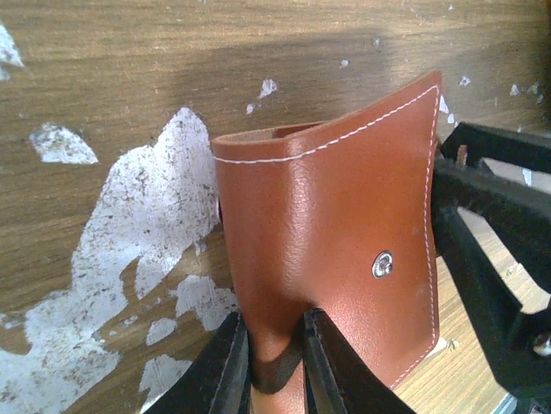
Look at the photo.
### Estimate the distance between the camera and the surface at [245, 330].
Approximately 8.5 cm.

### What is the distance between the camera and the surface at [275, 240]?
The depth is 7.6 cm.

### Say which is nearer to the lens: the surface at [371, 323] or the surface at [24, 328].
Looks like the surface at [24, 328].

### Need depth of the surface at [381, 329] from the camera.
About 10.9 cm from the camera.

### Need depth of the surface at [336, 230] from the camera.
8.4 cm, roughly.

### Please report the distance between the lens and the surface at [296, 161].
7.0 cm from the camera.

